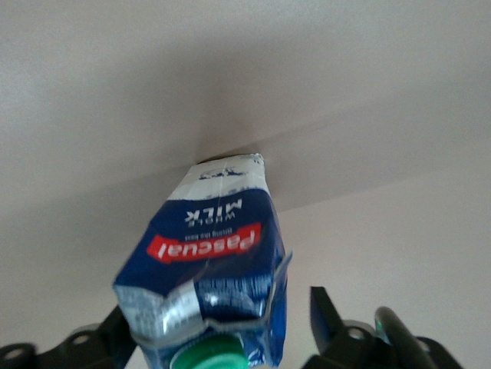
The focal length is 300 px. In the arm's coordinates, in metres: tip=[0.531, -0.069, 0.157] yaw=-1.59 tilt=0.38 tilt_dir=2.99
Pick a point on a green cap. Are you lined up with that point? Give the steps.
Green cap: at (220, 351)
Where the gripper would land: (243, 170)
Gap right in the picture: about 0.003 m
Gap up in the picture: about 0.020 m, after correcting for the viewing angle (in raw pixels, the point is below the landing spot)
Picture right, in the arm's axes = (cos(yaw), sin(yaw)) = (cos(-1.59), sin(-1.59)) = (-0.019, -1.000)
Picture up, in the arm's axes = (-sin(yaw), cos(yaw)) = (1.000, -0.019)
Move = gap right * picture right + gap up * picture up = 0.003 * (-0.019, -1.000) + 0.020 * (1.000, -0.019) = (0.020, -0.003) m
New position = tip + move = (0.531, -0.069) + (0.020, -0.003) = (0.551, -0.072) m
Distance to move = sqrt(0.020^2 + (-0.003)^2) = 0.02022 m
Lined up (within 0.02 m)? 0.02022 >= 0.02, so no
